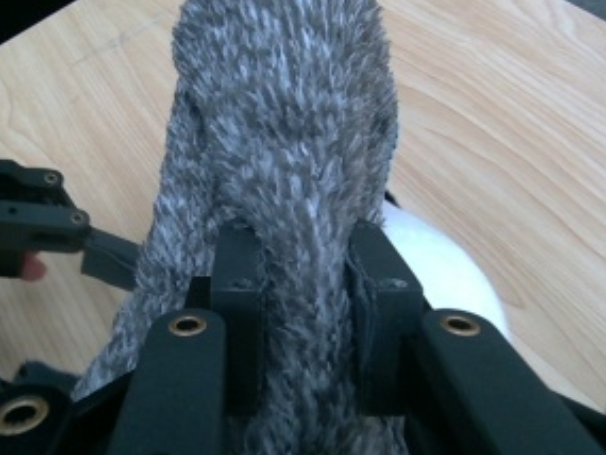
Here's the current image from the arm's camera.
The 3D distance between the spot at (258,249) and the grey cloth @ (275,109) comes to 3.0 centimeters.
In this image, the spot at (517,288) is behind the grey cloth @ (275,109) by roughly 14.5 centimeters.
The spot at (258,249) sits 8.9 centimeters from the camera.
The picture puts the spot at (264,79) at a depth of 9.8 centimeters.
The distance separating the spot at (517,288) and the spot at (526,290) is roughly 0.4 centimeters.
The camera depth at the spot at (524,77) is 30.0 centimeters.
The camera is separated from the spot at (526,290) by 24.0 centimeters.
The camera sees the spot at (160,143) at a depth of 29.8 centimeters.
